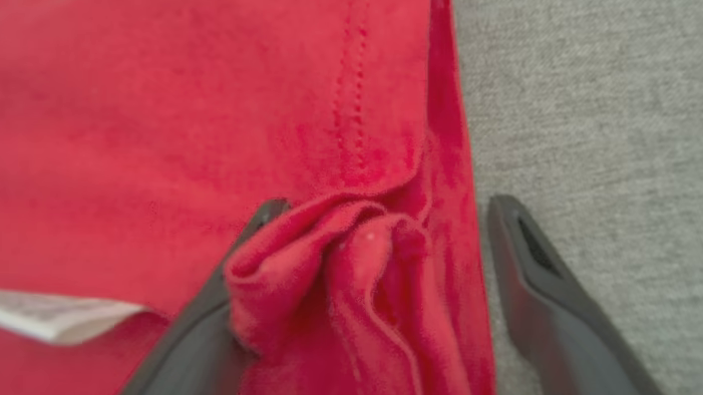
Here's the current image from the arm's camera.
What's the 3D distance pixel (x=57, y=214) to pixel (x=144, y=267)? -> 26 millimetres
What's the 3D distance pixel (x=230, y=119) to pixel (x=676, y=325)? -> 93 millimetres
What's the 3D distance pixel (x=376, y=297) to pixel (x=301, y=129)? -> 38 millimetres
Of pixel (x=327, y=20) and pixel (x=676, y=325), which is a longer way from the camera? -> pixel (x=327, y=20)
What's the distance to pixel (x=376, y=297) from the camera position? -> 84 millimetres
